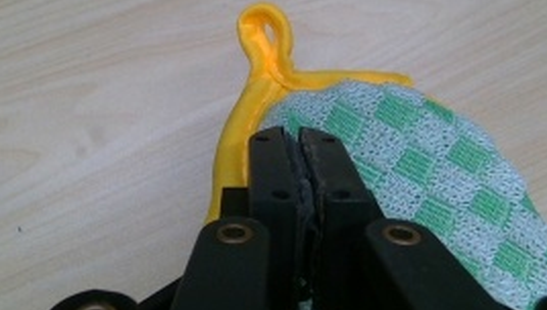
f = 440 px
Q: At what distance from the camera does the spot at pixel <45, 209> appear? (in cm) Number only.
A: 16.9
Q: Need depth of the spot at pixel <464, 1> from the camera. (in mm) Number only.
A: 203
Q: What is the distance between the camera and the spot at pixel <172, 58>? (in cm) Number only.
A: 19.2
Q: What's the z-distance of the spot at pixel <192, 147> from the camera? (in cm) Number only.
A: 17.8
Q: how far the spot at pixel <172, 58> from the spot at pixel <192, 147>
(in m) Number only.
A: 0.044
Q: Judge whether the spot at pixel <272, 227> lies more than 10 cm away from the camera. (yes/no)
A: no
